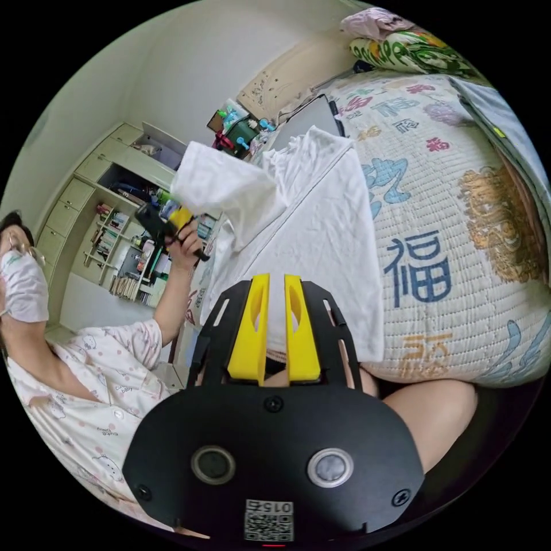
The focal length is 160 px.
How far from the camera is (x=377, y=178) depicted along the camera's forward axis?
34.7cm

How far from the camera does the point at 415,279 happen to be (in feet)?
0.749

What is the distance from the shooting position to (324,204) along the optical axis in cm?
42.3

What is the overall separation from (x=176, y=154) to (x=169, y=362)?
20.570 ft

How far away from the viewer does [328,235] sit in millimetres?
377

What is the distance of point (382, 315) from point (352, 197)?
29.6 centimetres

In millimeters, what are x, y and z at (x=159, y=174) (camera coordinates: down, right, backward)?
(-2764, -3008, -3012)

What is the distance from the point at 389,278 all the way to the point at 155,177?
196.28 inches

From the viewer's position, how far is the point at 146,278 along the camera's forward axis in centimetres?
314.4

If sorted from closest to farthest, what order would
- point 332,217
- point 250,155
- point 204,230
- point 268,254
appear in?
1. point 332,217
2. point 268,254
3. point 250,155
4. point 204,230

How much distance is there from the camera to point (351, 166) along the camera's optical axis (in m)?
0.392

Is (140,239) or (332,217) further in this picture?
(140,239)

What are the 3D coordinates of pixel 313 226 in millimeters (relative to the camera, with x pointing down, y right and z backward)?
(-154, 101, -427)

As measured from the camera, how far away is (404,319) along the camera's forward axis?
0.223m

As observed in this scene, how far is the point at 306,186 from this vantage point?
1.699ft

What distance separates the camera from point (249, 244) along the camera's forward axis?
67.1 cm

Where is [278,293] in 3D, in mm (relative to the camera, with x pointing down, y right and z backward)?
(30, 4, -427)

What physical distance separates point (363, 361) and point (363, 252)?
0.685 ft

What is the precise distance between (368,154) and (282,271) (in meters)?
0.491

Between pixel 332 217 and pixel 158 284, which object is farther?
pixel 158 284

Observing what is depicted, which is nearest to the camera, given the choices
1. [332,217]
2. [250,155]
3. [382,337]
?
[382,337]

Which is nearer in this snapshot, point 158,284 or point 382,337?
point 382,337

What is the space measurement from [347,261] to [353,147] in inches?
20.00
